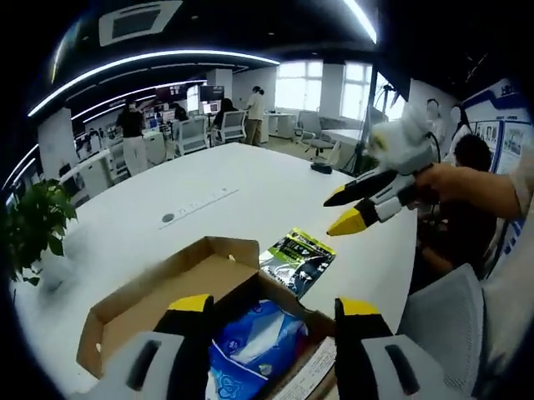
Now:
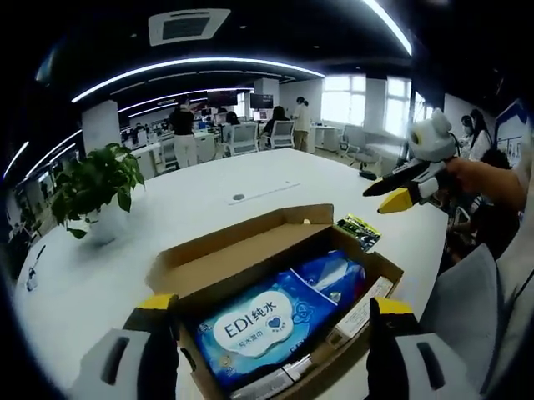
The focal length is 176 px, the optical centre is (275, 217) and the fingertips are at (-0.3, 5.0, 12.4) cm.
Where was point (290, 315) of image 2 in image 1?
[215, 389]
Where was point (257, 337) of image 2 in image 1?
out of view
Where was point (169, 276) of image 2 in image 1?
[103, 336]
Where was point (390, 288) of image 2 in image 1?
[336, 357]
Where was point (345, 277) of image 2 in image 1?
[276, 345]
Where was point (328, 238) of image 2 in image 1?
[257, 286]
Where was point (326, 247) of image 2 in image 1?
[256, 295]
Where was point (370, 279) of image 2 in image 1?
[315, 337]
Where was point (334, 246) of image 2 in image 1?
[265, 294]
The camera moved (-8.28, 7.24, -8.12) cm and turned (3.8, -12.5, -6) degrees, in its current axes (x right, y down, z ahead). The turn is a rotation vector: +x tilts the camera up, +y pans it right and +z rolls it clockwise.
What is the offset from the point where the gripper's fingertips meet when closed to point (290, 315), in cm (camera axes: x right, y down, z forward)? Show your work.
In image 1: (215, 389)
Lens distortion: too large to triangulate
Depth by eye ~ 19.8 cm
Right of the camera ~ 1.9 cm
Down from the camera ~ 12.4 cm
From the fingertips = (right, down, depth) - fingertips = (1.9, 12.4, 19.8) - (-0.3, 5.0, 12.4) = (2.2, 7.4, 7.4) cm
Between the fingers? no
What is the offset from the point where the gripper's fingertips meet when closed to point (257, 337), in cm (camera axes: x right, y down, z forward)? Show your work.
In image 1: out of view, so can't triangulate
Depth by eye ~ 17.3 cm
Right of the camera ~ -2.1 cm
Down from the camera ~ 14.3 cm
From the fingertips = (right, down, depth) - fingertips = (-2.1, 14.3, 17.3) - (-0.3, 5.0, 12.4) = (-1.8, 9.3, 4.9) cm
Between the fingers? no
